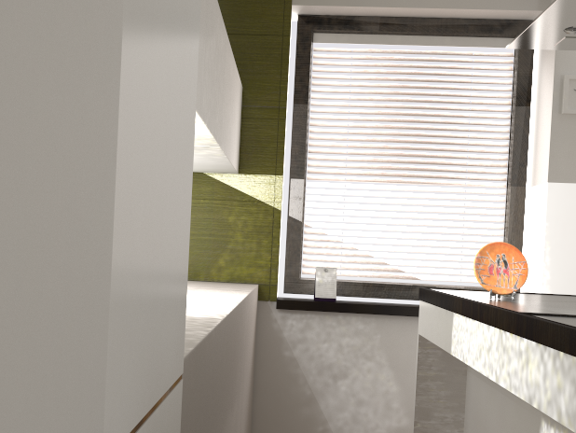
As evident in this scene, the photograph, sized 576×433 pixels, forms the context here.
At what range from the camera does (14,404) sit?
0.43 m

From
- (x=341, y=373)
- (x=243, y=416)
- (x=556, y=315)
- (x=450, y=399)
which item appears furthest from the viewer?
(x=341, y=373)

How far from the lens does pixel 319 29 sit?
14.3 feet

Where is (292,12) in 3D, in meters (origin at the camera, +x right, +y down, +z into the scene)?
(0.02, -1.04, 4.33)

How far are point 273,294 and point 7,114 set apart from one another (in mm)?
3759

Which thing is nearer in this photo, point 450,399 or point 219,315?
point 219,315

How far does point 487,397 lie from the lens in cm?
310

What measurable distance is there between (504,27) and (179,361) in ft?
11.9

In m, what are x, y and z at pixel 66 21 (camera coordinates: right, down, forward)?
(-0.14, -0.12, 0.50)

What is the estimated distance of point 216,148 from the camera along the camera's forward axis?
3156 millimetres

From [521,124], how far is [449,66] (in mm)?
466

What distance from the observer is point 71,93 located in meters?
0.52

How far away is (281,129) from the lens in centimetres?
417

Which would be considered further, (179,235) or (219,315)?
(219,315)

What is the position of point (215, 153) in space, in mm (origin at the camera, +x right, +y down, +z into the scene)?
(-290, -251, 3310)

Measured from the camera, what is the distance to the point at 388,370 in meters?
4.12

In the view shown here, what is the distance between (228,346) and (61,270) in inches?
66.6

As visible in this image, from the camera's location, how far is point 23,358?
0.44m

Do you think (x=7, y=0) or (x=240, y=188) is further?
(x=240, y=188)

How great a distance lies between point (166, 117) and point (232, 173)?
10.5ft

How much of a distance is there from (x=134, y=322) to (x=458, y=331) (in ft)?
6.74

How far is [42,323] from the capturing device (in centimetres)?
47

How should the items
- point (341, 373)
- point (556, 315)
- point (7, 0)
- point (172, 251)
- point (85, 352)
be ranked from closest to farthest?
point (7, 0) → point (85, 352) → point (172, 251) → point (556, 315) → point (341, 373)
